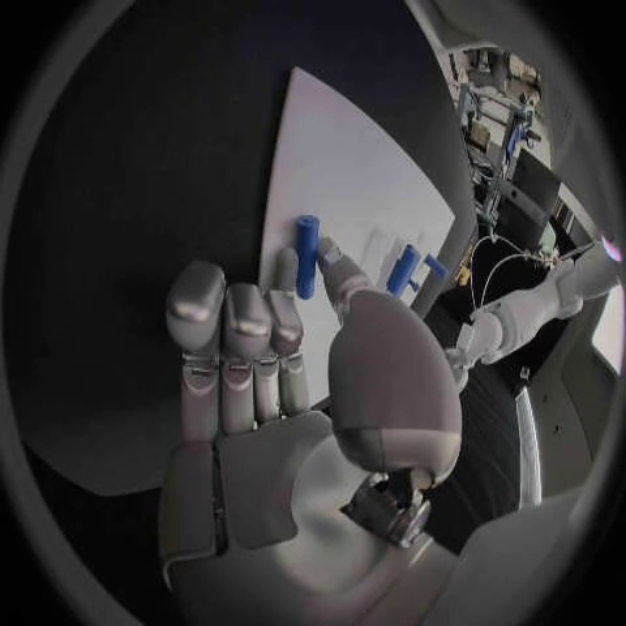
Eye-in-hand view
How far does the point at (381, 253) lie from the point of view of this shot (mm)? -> Around 186mm.
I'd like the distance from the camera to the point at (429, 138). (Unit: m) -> Around 0.128m.
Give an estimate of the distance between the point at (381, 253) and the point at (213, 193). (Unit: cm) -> Around 17.2cm.
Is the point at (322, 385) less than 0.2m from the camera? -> No.
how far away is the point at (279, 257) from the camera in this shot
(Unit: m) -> Around 0.115m.
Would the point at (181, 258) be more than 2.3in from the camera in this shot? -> Yes.
